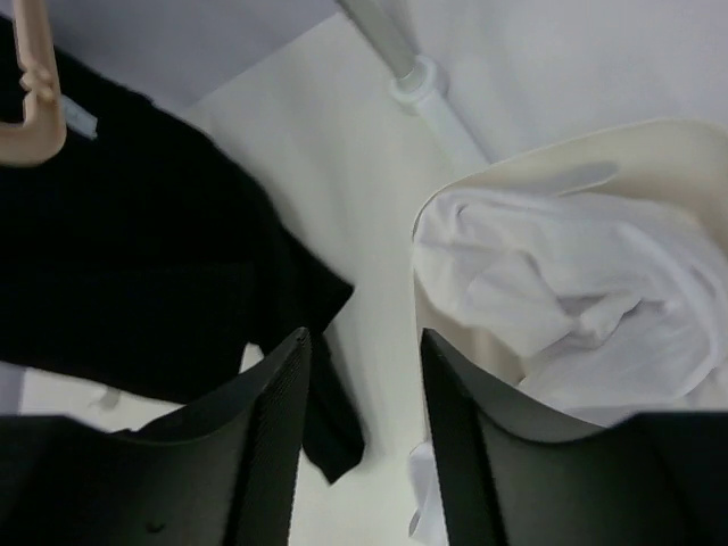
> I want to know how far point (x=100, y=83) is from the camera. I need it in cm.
44.0 cm.
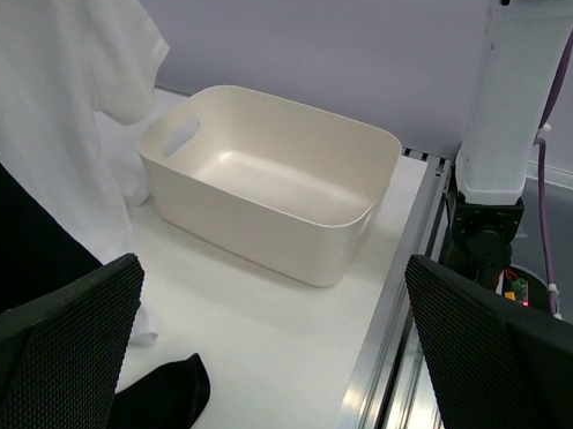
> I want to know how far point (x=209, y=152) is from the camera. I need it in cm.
68.0 cm.
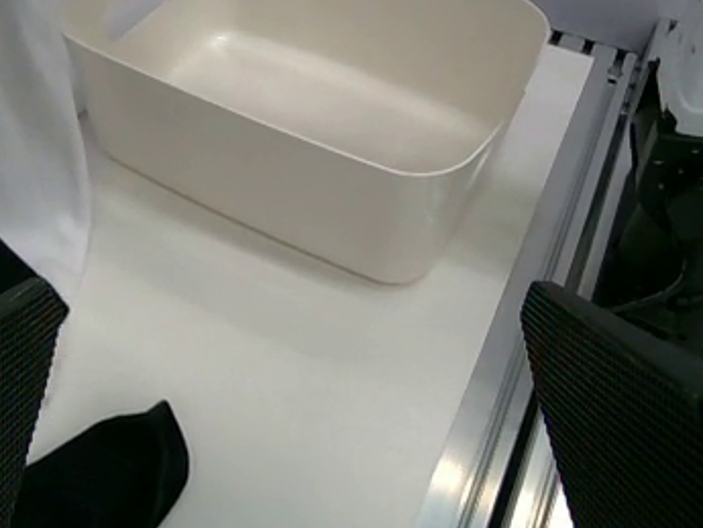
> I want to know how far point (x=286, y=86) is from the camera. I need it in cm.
63.6 cm.
